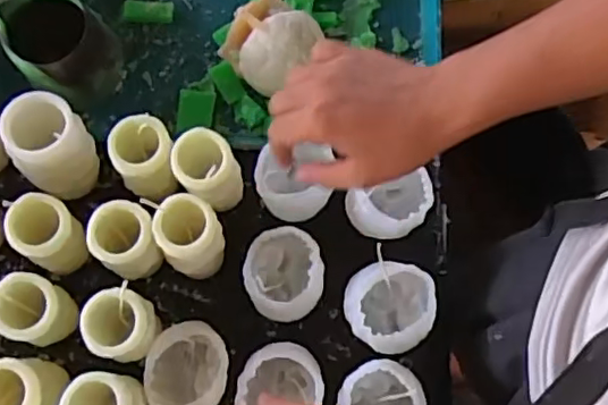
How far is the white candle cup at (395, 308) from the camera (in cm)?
57.0
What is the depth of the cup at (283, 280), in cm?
58.5
